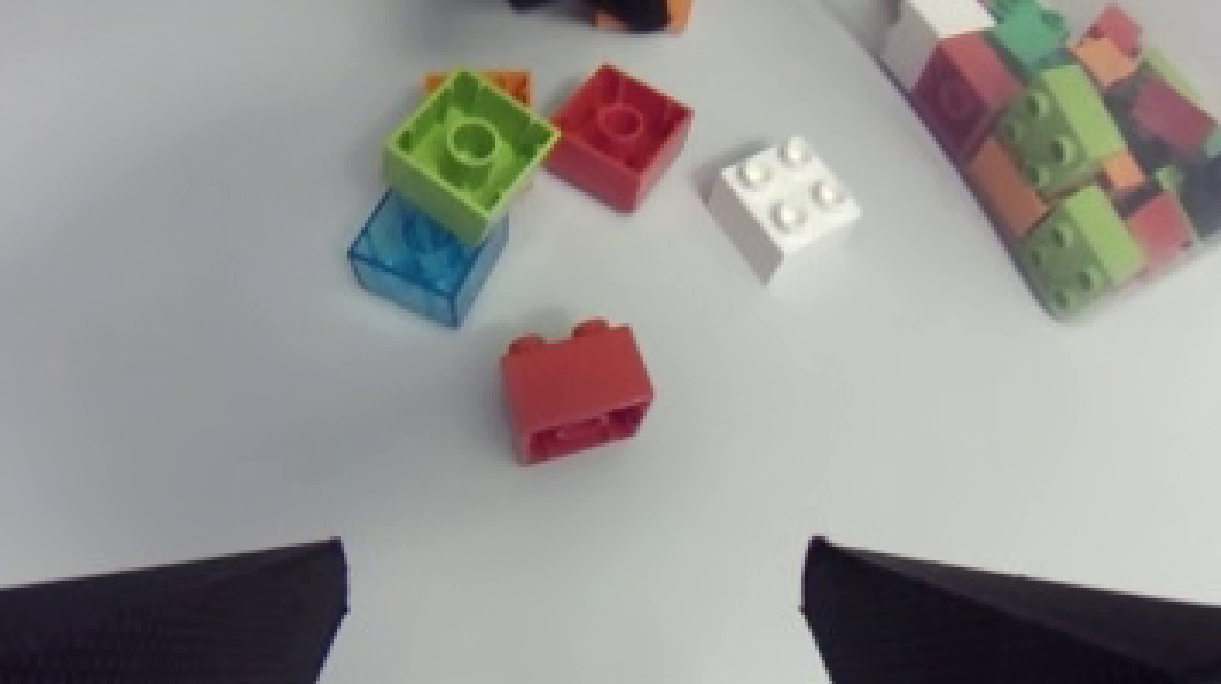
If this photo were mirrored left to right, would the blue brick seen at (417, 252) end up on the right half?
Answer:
yes
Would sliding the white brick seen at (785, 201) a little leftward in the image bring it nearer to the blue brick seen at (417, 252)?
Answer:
yes
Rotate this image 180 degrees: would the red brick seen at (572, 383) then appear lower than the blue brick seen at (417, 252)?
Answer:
no
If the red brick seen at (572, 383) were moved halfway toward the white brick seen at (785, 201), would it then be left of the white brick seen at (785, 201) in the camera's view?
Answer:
yes
